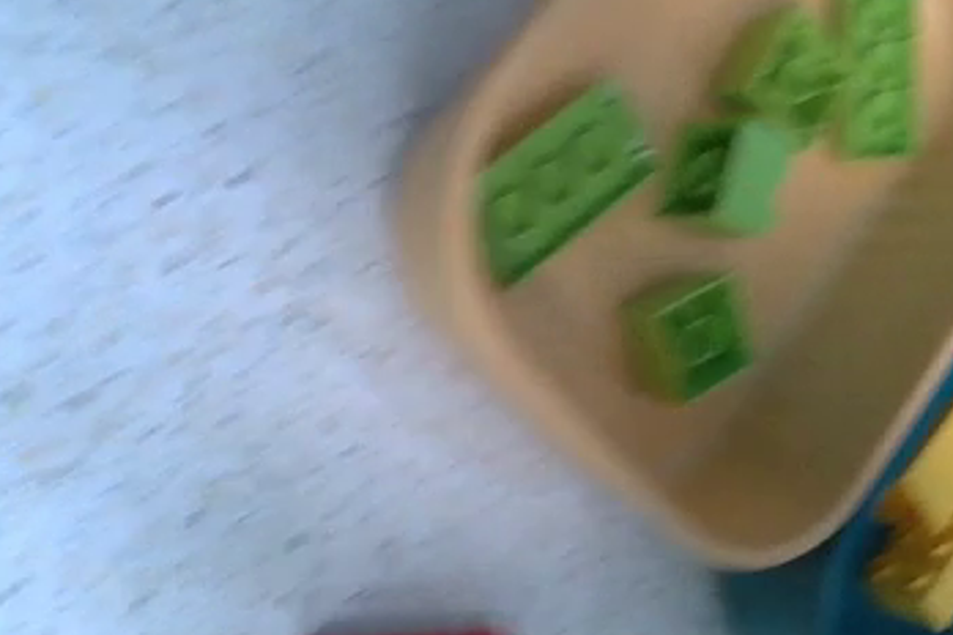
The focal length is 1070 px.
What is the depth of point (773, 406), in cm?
36.0
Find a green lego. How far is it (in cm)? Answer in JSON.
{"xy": [727, 171], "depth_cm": 31.2}
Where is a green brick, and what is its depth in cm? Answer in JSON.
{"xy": [587, 157], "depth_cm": 31.2}
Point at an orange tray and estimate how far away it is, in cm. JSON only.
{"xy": [885, 261], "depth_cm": 37.0}
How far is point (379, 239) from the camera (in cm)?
29.3
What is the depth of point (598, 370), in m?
0.334
